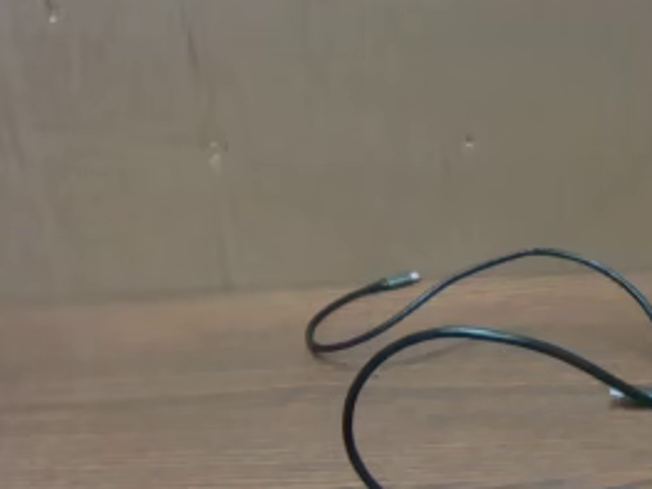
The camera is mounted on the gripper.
Seen from the camera, which is farther off, the point at (x=152, y=445) or the brown cardboard wall at (x=427, y=65)? Answer in a sentence.

The brown cardboard wall at (x=427, y=65), it's more distant.

What's the as-the-crow-flies distance from the point at (x=387, y=485) to the point at (x=380, y=323)? Tell me briefly.

Looks like 18.4 cm.

please estimate depth for the point at (x=167, y=68)
Answer in a sentence.

It's about 61.3 cm away.

Compute the depth of the point at (x=283, y=45) in camera coordinates. Tell me briefly.

59.4 cm or so.

